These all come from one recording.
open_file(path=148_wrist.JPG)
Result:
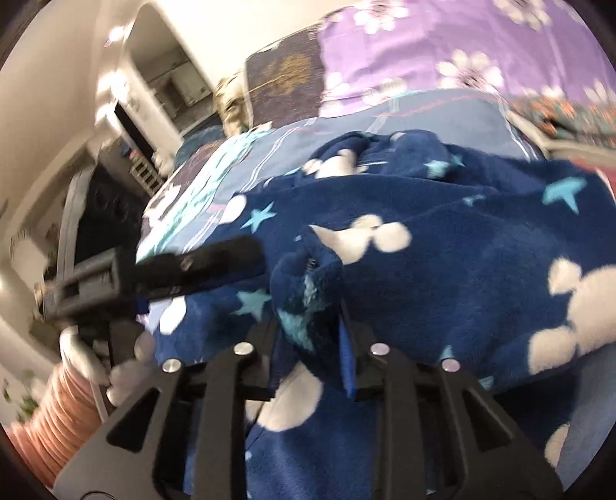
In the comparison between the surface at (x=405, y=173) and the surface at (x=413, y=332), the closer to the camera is the surface at (x=413, y=332).
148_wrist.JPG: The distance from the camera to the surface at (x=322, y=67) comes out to 33in.
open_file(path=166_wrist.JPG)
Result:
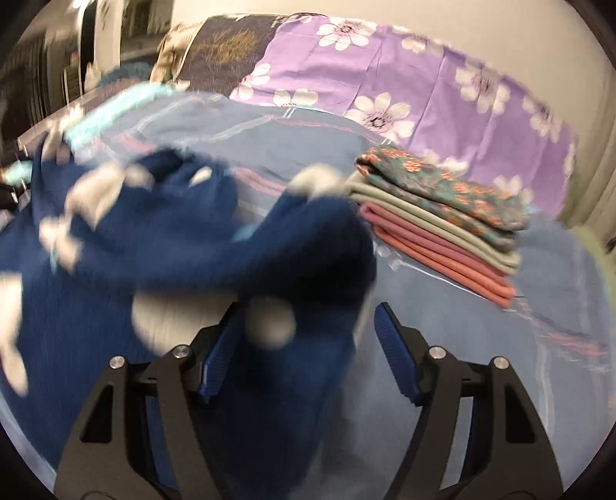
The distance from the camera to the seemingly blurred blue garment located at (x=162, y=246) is 5in.
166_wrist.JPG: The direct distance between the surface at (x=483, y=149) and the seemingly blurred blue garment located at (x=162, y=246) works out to 38in.
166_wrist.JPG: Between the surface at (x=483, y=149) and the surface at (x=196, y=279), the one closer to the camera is the surface at (x=196, y=279).
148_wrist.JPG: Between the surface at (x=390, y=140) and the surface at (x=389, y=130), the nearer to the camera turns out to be the surface at (x=390, y=140).
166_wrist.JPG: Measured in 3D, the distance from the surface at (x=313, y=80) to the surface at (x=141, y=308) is 37in.
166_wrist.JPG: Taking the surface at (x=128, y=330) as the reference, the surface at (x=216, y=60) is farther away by 29in.
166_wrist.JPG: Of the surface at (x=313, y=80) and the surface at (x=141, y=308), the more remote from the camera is the surface at (x=313, y=80).
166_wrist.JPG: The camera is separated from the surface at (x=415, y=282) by 8in.
